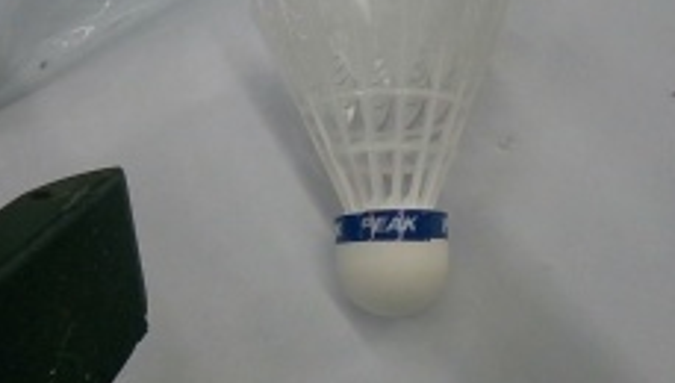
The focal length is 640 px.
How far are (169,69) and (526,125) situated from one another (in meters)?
0.103

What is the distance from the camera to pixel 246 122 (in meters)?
0.181

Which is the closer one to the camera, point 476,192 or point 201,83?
point 476,192

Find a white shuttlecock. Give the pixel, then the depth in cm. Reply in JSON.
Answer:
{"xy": [390, 142], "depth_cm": 15.0}

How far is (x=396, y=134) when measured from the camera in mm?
149

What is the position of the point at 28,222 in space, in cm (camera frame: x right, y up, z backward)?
(-3.5, -0.4, -7.7)

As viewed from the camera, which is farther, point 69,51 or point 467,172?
point 69,51

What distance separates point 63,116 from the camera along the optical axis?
0.630 ft

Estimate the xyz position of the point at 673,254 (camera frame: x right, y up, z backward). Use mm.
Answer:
(82, -15, -148)

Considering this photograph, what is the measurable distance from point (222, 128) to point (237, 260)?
3.9 cm

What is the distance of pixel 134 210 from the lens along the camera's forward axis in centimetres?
17.7

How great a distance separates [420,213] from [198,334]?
0.205 ft

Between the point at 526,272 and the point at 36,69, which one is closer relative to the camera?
the point at 526,272

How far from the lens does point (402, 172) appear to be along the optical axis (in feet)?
0.484

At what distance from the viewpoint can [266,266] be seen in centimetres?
16.5

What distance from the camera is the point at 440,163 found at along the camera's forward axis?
0.490 feet

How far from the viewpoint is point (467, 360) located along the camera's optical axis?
14.7 centimetres

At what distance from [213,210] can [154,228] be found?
1.6 cm
